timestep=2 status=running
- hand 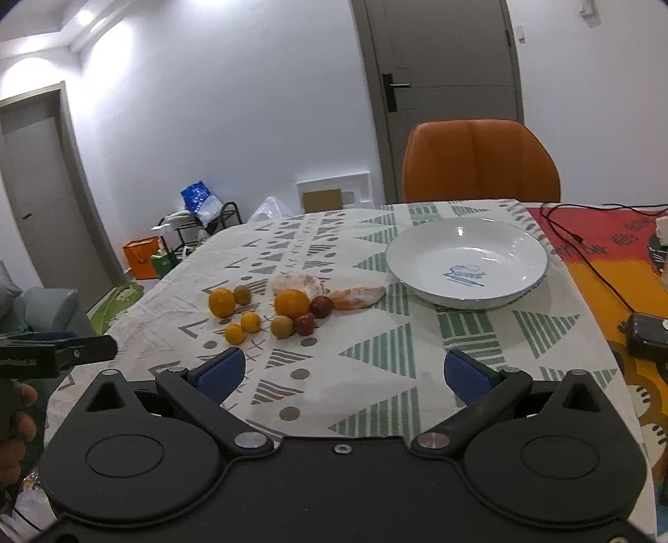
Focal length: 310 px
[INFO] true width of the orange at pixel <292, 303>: 42 millimetres
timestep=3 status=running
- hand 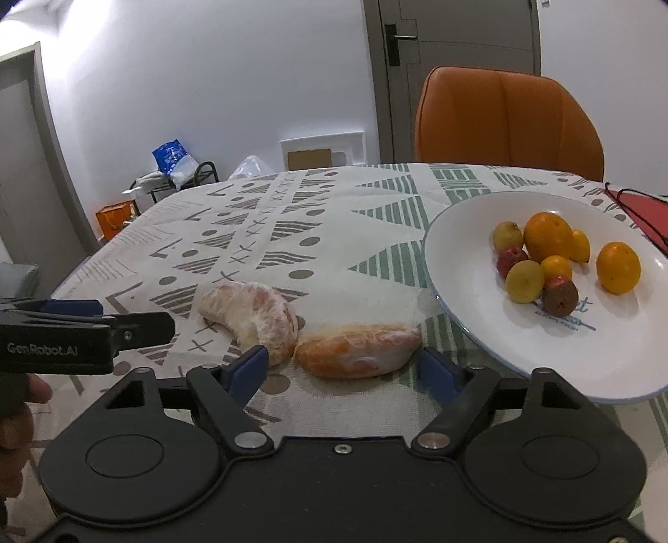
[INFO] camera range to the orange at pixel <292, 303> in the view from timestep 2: 344 millimetres
